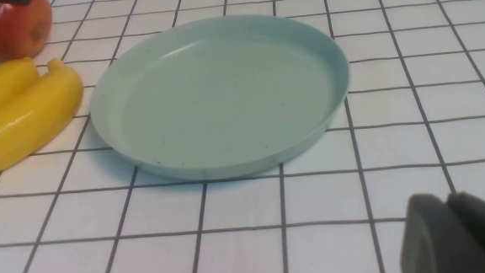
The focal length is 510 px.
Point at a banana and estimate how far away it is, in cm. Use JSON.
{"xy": [25, 124], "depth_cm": 35.7}
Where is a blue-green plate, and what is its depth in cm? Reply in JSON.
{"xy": [221, 98], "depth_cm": 38.6}
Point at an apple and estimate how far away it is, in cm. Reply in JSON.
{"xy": [15, 29], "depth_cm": 42.7}
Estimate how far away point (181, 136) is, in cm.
35.9
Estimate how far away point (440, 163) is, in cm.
31.2
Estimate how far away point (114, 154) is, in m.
0.36
